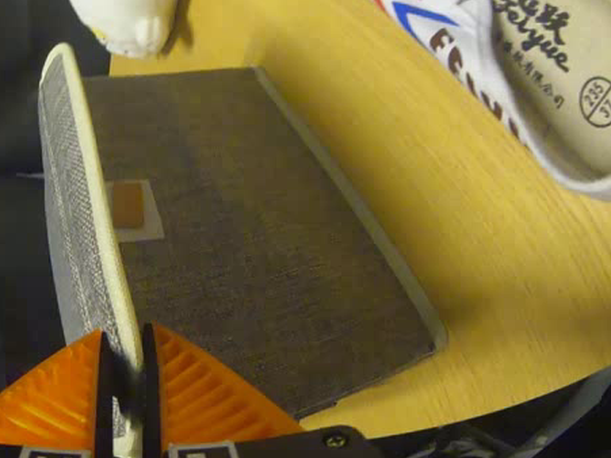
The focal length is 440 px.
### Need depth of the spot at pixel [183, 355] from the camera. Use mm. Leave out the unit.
124

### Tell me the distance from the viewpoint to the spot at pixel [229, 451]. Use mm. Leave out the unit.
78

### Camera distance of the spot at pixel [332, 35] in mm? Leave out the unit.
277

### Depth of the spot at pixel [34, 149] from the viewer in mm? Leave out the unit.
988

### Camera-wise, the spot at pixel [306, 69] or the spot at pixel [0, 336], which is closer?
spot at pixel [306, 69]

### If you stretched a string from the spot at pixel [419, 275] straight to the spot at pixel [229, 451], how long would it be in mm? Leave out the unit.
220

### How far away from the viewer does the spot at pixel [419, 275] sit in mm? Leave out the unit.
281

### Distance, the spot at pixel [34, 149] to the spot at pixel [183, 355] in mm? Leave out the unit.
1126

